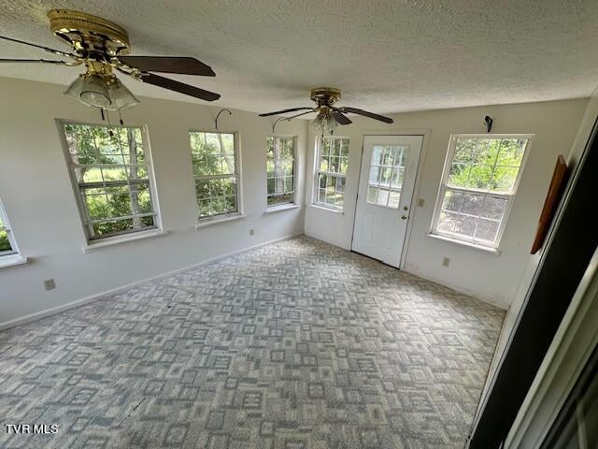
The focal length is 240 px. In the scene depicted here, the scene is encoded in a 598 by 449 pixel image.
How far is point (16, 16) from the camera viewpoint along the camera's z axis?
101 cm

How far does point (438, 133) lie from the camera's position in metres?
3.08

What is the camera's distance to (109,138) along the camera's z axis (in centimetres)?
269

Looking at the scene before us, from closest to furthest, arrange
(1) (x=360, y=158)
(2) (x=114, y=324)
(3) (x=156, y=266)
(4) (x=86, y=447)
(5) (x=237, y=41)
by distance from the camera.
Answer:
1. (5) (x=237, y=41)
2. (4) (x=86, y=447)
3. (2) (x=114, y=324)
4. (3) (x=156, y=266)
5. (1) (x=360, y=158)

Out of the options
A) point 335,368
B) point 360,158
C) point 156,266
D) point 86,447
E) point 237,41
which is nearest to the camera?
point 237,41

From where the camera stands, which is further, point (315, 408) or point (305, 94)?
point (305, 94)

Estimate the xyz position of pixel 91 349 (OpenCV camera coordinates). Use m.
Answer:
(-1.85, 1.11, 2.15)

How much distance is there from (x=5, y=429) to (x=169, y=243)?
6.75 feet

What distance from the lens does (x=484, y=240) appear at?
299 cm

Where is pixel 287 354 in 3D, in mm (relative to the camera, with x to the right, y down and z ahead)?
(-104, 1165, 2160)

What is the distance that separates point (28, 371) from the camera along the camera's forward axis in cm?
192

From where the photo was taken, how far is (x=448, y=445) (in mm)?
1541

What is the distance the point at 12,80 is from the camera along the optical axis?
203 centimetres

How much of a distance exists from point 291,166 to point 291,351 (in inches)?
129

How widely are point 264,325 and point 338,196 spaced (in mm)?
2746

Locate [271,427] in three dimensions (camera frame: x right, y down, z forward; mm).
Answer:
(-183, 1341, 1602)

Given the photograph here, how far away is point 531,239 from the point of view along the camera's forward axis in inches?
104

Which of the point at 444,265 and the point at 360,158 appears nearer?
the point at 444,265

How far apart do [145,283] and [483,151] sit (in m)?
4.49

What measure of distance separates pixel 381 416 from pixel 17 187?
11.8 feet

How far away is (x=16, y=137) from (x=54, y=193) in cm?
53

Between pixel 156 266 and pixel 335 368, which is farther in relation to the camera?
pixel 156 266

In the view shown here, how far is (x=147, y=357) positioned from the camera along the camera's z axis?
2080 mm
